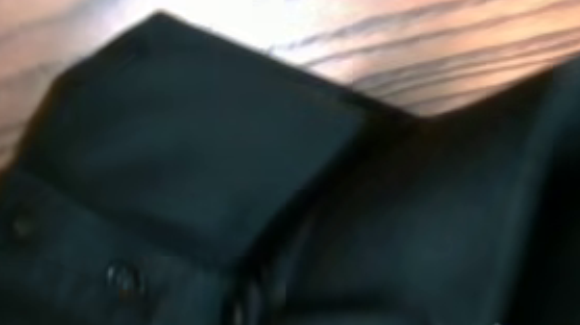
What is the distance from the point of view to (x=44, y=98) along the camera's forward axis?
235 millimetres

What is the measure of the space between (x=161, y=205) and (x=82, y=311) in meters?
0.05

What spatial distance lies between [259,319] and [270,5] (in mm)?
115

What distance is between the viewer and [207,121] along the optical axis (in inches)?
9.68

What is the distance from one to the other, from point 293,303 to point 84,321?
0.243 feet

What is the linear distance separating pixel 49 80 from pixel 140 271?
73 millimetres

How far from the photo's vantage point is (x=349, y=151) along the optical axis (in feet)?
0.85

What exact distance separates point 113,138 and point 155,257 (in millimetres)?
45

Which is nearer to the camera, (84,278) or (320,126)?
(84,278)

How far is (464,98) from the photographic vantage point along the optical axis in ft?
0.92

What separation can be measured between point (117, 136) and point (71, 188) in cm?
2.4

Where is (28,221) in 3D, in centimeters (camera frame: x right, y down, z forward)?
(-9.0, 2.1, 23.3)

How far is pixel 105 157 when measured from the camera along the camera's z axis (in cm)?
23.8

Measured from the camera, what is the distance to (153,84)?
0.24m

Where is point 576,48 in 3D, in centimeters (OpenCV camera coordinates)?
(12.1, -4.8, 29.3)

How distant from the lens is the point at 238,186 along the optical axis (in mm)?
250

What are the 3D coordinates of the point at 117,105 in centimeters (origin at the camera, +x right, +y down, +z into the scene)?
(-6.0, -1.9, 23.9)

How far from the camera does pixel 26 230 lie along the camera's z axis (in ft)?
0.76

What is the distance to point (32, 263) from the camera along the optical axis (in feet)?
0.76
